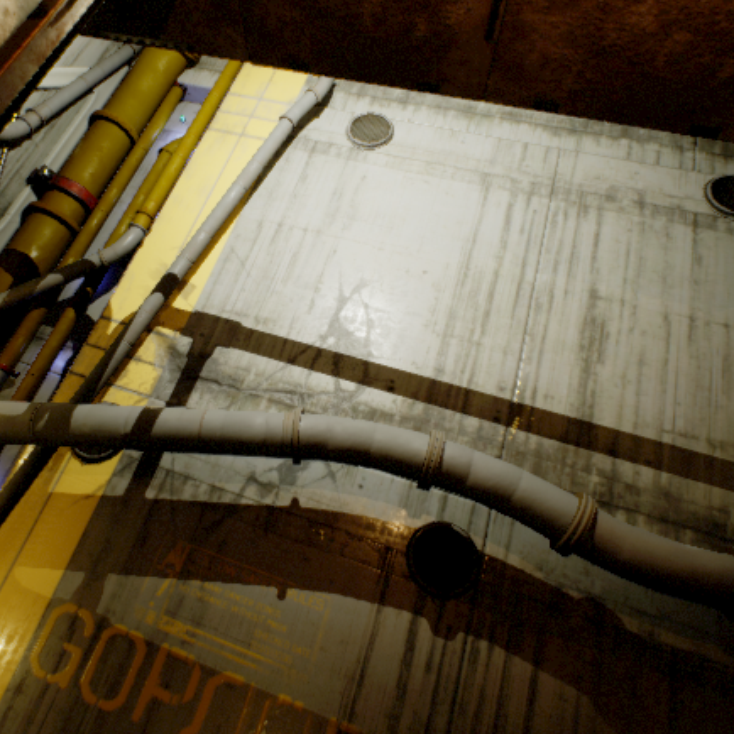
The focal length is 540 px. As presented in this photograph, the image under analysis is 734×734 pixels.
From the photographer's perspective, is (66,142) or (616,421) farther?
(66,142)

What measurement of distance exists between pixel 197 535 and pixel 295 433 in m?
2.04

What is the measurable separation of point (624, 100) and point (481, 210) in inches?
181

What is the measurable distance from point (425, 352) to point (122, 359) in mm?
4162

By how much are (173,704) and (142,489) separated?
7.80 feet

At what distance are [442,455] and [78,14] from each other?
4.99 meters

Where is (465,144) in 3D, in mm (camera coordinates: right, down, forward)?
(1626, -3765, 9146)

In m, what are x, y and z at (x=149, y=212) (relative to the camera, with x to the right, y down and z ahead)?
(-3.43, -2.44, 8.05)

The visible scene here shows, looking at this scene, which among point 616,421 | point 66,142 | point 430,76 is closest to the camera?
point 430,76

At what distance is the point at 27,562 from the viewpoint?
6.36 metres

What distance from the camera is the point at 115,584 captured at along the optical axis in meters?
6.31

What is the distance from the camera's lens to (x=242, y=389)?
24.0ft

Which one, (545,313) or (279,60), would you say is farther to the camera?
(545,313)

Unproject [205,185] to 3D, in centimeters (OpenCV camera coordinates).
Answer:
(-275, -309, 875)

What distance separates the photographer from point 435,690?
6046 mm

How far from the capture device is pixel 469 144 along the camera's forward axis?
360 inches

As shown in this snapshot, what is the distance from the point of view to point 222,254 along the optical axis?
26.9 ft

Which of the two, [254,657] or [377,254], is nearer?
[254,657]

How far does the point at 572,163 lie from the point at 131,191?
7.58 metres

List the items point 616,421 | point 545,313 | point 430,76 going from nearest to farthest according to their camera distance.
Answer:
point 430,76 < point 616,421 < point 545,313

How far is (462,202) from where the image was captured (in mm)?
8663

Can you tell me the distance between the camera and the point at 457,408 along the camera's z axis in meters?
7.30

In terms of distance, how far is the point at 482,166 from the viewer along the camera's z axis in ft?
29.4
